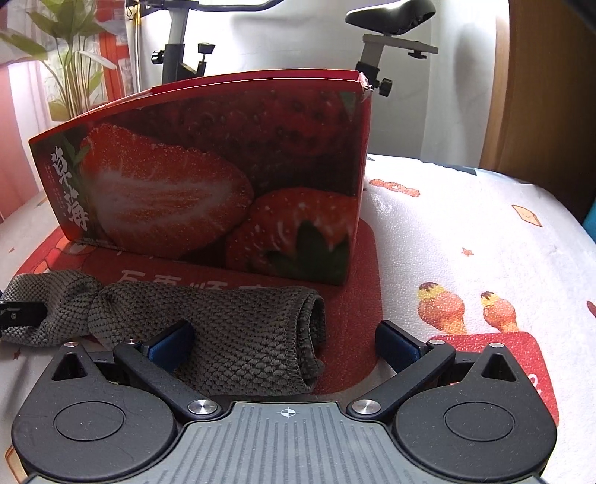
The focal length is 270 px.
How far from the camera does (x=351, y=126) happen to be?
0.115 m

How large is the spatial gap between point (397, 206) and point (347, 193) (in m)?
0.149

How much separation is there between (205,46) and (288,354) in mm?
864

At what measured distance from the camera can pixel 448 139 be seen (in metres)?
0.629

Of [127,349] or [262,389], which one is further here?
[262,389]

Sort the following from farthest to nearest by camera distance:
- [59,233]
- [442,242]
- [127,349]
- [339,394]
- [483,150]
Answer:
1. [483,150]
2. [59,233]
3. [442,242]
4. [339,394]
5. [127,349]

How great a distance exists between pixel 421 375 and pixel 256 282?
13.8 cm

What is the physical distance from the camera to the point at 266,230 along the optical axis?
0.168 m

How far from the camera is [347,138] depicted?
12.0 cm

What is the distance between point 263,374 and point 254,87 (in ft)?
0.416

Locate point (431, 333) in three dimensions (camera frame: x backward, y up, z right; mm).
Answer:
(-149, -45, 89)

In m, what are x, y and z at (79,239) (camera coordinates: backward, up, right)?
(-0.237, 0.022, -0.219)

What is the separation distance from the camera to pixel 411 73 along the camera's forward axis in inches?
29.72

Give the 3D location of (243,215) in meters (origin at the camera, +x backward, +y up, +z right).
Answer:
(-0.165, 0.027, -0.025)

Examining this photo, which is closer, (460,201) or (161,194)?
(161,194)

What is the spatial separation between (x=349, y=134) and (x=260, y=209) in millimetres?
67

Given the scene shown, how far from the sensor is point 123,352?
0.077 metres

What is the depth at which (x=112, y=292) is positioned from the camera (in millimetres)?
148

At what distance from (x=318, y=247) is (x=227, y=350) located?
0.277 ft

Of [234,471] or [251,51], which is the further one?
[251,51]

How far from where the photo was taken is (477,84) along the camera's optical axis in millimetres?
397

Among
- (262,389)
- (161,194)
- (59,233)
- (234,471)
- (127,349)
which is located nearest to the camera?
(234,471)

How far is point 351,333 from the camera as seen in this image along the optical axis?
0.157m
